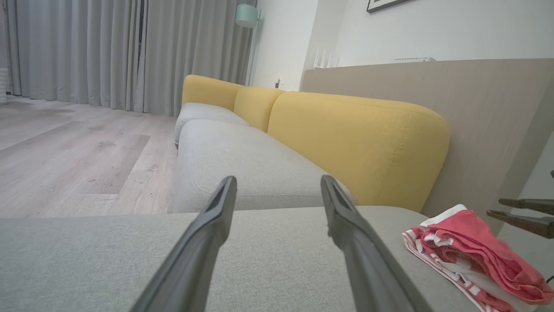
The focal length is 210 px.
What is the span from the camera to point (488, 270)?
272 millimetres

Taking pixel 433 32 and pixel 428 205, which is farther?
pixel 433 32

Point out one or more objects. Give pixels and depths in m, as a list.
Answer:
- wooden floor (78, 156): 1.268 m
- yellow backrest (359, 143): 0.802 m
- beige panel (476, 108): 0.728 m

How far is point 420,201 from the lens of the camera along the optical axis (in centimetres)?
80.0

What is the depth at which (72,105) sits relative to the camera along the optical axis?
99.35 inches

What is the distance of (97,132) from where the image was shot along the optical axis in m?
1.767

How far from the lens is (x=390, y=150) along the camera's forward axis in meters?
0.699

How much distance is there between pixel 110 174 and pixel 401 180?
1.415m

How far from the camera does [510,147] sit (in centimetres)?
64.3

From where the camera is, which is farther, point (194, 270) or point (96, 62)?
point (96, 62)

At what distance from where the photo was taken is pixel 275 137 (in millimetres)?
1514

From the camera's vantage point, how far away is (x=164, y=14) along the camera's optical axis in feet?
9.096

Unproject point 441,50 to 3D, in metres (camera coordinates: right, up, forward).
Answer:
(0.866, 0.607, 1.076)

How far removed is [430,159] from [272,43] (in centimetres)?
237.5

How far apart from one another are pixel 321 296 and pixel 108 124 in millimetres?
2624

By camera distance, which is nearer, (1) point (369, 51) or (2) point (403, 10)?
(2) point (403, 10)

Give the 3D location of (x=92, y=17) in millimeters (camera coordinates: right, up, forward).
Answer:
(-2299, 1850, 2492)

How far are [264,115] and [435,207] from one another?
1263 mm
